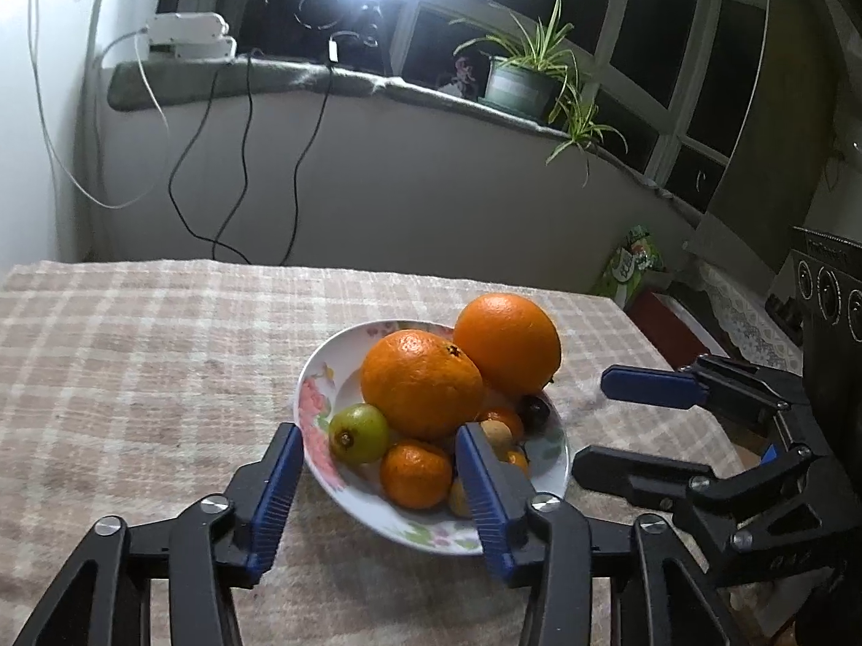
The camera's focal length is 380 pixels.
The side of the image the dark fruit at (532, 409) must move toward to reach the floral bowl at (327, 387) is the left.
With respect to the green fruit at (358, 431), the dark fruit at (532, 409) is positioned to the right in the frame.
